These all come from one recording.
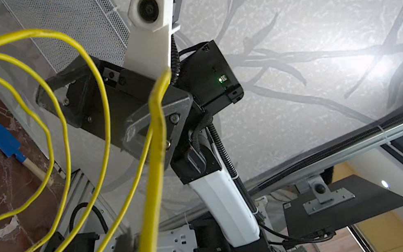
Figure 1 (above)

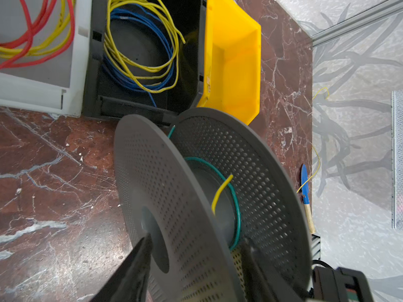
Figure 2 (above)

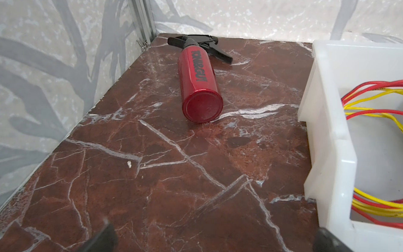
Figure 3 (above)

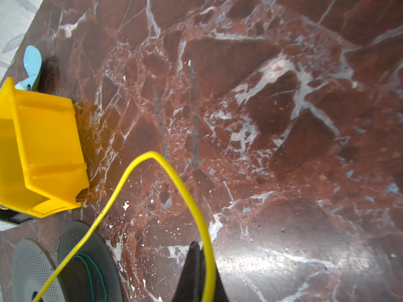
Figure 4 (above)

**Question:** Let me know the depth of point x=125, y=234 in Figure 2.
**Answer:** approximately 22.7 centimetres

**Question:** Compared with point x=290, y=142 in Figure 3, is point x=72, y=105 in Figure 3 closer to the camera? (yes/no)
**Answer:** no

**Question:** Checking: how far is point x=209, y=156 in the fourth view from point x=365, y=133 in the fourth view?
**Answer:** approximately 12.2 centimetres

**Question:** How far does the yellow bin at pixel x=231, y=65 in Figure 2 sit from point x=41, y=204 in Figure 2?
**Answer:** approximately 34.2 centimetres

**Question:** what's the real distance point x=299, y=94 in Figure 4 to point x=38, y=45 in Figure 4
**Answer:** approximately 48.2 centimetres

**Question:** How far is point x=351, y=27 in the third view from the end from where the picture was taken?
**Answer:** approximately 60.3 centimetres

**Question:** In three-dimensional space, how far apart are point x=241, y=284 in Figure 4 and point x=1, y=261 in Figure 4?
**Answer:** approximately 79.6 centimetres

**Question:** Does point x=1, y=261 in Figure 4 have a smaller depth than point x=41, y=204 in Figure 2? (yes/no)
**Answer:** no

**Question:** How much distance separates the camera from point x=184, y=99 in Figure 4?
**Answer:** approximately 18.8 centimetres

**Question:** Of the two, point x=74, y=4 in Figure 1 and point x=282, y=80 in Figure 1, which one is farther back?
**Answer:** point x=282, y=80 in Figure 1

